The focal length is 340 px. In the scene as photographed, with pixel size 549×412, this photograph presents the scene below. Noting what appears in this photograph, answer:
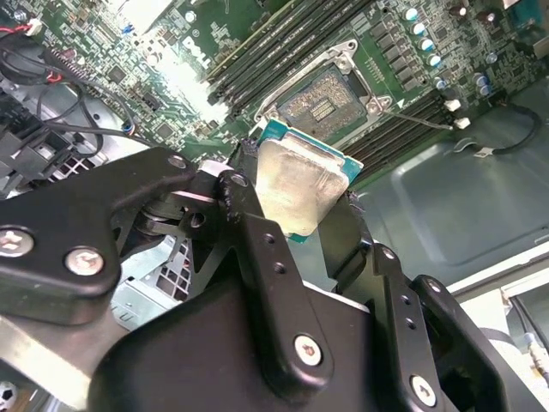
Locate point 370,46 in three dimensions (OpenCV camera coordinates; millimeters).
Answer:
(75, -122, 262)

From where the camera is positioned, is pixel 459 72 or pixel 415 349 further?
pixel 459 72

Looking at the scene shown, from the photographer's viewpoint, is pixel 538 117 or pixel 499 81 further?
pixel 499 81

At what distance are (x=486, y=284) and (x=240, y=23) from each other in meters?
0.244

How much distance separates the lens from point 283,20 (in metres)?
0.249

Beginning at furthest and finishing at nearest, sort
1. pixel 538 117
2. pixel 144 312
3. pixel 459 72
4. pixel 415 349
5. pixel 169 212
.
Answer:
pixel 144 312 → pixel 459 72 → pixel 538 117 → pixel 169 212 → pixel 415 349

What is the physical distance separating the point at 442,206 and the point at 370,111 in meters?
0.098

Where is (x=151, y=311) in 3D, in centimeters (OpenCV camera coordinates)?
(-11.7, 10.3, 32.6)

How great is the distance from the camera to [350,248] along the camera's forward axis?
0.129 metres

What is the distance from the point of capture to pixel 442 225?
250 millimetres

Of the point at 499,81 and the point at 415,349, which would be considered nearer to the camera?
the point at 415,349

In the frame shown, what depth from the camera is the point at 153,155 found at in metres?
0.100

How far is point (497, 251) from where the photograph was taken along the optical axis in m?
0.201

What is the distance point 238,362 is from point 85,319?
2.8 centimetres

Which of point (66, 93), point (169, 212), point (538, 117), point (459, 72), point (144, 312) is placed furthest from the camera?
point (144, 312)

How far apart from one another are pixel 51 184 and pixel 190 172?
1.55 inches

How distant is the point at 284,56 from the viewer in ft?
0.873

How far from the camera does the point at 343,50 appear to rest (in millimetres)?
262

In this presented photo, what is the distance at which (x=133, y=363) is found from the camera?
53mm

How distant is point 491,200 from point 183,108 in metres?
0.251

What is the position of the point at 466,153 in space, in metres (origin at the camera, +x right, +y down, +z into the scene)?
(0.162, -0.043, 0.284)

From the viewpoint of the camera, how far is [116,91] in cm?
28.6

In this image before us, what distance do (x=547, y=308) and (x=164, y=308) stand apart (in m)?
0.420
